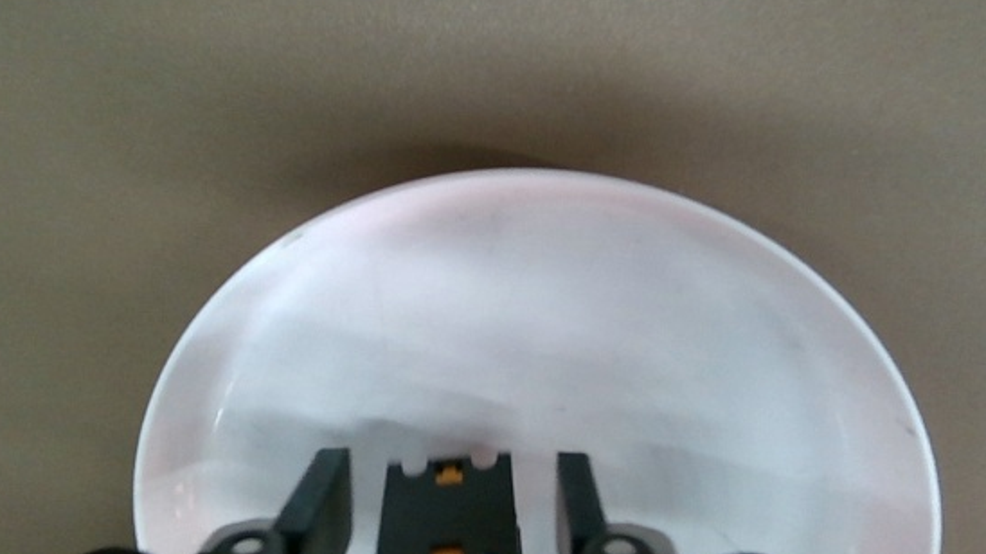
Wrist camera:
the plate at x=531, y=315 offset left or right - Right: 0.017 m.
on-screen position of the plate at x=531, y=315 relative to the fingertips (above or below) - Above.
